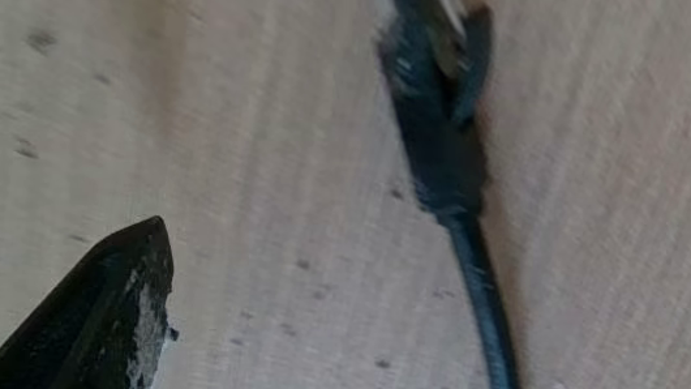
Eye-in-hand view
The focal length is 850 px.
- sensor-to-point (163, 158) distance (cm): 14
- sensor-to-point (333, 82) distance (cm): 13
- sensor-to-point (559, 68) distance (cm): 13
- sensor-to-point (269, 210) distance (cm): 14
